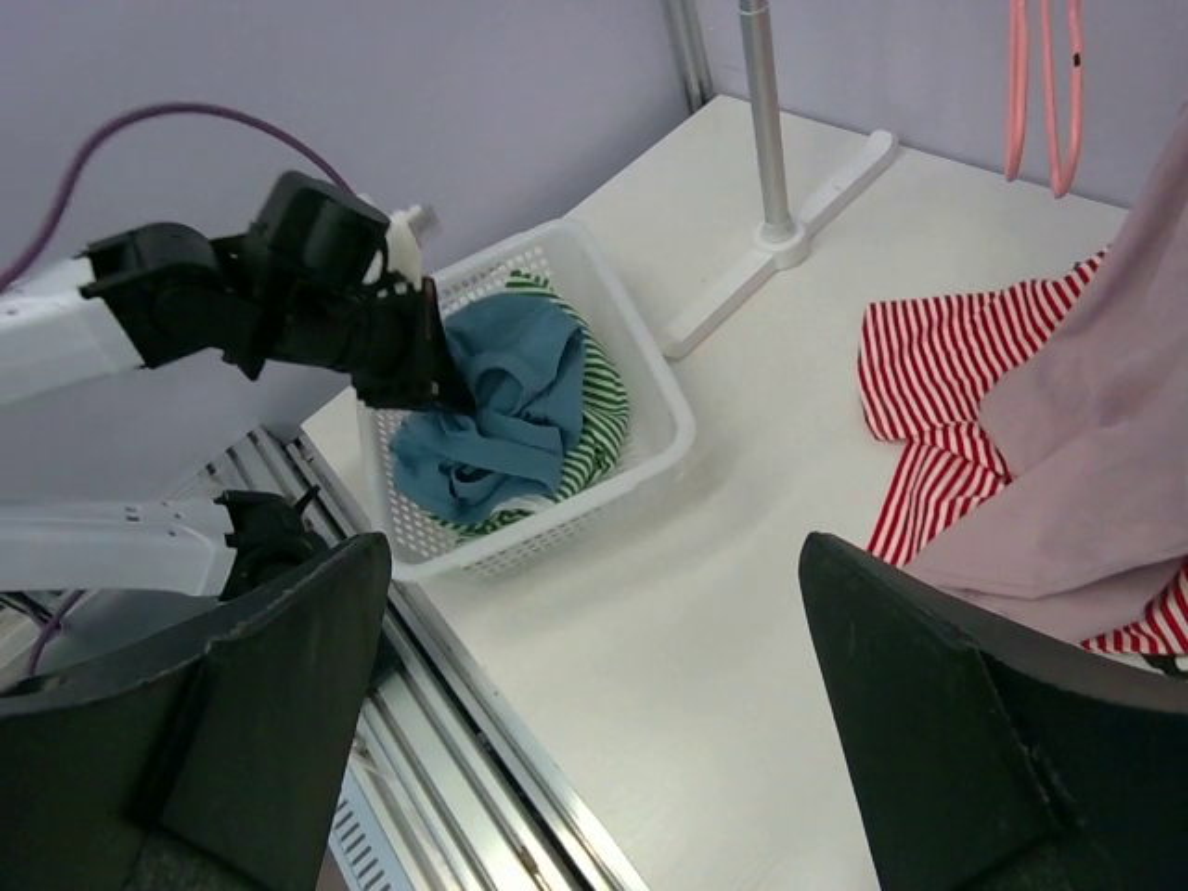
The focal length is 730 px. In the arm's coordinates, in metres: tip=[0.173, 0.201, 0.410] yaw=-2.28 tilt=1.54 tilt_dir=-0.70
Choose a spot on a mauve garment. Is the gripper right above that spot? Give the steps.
Mauve garment: at (1066, 555)
Going straight down, the gripper lands at: (798, 864)
Gap right in the picture ≈ 0.195 m
Gap up in the picture ≈ 0.149 m
Picture right, in the arm's axes = (cos(yaw), sin(yaw)) = (cos(-2.28), sin(-2.28)) = (-0.651, -0.759)
Picture up, in the arm's axes = (-sin(yaw), cos(yaw)) = (0.759, -0.651)
Move = gap right · picture right + gap up · picture up = 0.195 · (-0.651, -0.759) + 0.149 · (0.759, -0.651) = (-0.014, -0.245) m
Target = tip + move = (0.173, 0.201) + (-0.014, -0.245) = (0.159, -0.044) m
Distance to move = √((-0.014)² + (-0.245)²) = 0.245 m
Lined up (within 0.02 m)? 0.245 ≥ 0.02, so no
